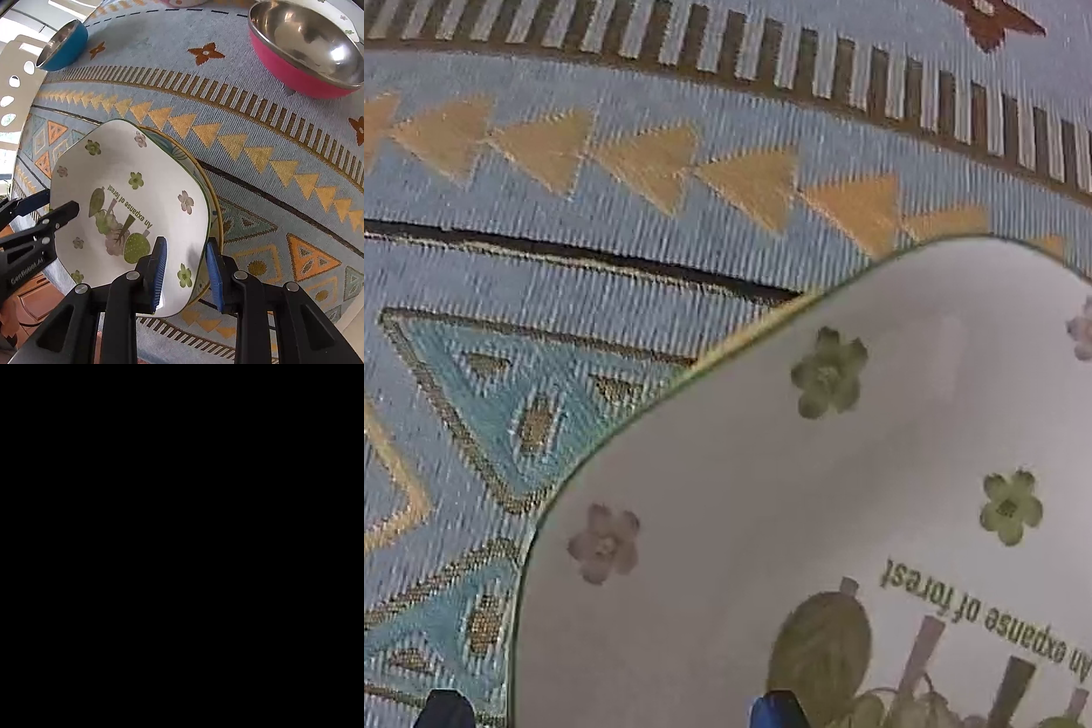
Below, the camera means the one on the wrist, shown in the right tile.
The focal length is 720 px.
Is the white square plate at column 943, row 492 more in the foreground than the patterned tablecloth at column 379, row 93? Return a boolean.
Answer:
True
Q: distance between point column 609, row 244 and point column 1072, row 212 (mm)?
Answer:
About 133 millimetres
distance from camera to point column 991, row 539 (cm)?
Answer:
About 14.3 centimetres
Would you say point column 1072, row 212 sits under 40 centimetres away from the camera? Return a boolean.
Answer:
True
